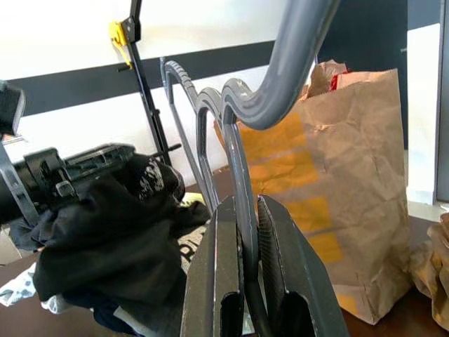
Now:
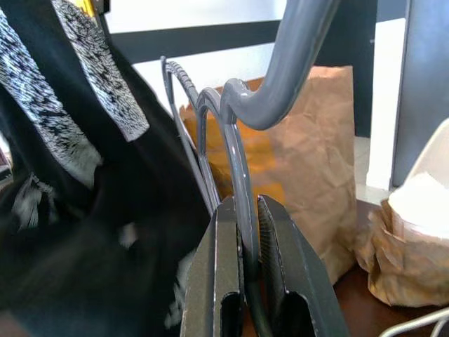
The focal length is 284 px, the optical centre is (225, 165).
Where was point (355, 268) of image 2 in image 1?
[412, 292]
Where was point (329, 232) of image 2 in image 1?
[380, 250]
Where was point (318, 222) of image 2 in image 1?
[368, 240]
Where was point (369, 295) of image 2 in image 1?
[434, 325]
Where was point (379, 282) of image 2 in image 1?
[445, 310]
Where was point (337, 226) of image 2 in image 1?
[390, 244]
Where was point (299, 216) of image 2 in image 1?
[347, 233]
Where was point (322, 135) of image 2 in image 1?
[368, 143]
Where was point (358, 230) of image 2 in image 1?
[412, 249]
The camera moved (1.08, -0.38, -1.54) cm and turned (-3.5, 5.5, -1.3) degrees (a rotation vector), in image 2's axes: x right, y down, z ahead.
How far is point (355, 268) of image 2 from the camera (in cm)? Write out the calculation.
In image 1: (412, 292)
Lens distortion: small
Corrected for the turn = (412, 292) rotated by (3.5, -5.5, 1.3) degrees = (369, 269)
Parallax in x = 369 - 355 = 14 px
Pixels from centre = 369 - 225 = 144 px
Depth = (focal length * move right - pixels from centre * move ahead) / parallax = (284 * 1.08 - 144 * (-1.54)) / 14 = (306.72 - (-221.76)) / 14 = 528.48 / 14 = 37.7 cm
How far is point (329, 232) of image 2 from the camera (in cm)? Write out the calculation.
In image 1: (380, 250)
Lens distortion: small
Corrected for the turn = (380, 250) rotated by (3.5, -5.5, 1.3) degrees = (343, 231)
Parallax in x = 343 - 329 = 14 px
Pixels from centre = 343 - 225 = 118 px
Depth = (focal length * move right - pixels from centre * move ahead) / parallax = (284 * 1.08 - 118 * (-1.54)) / 14 = (306.72 - (-181.72)) / 14 = 488.44 / 14 = 34.9 cm
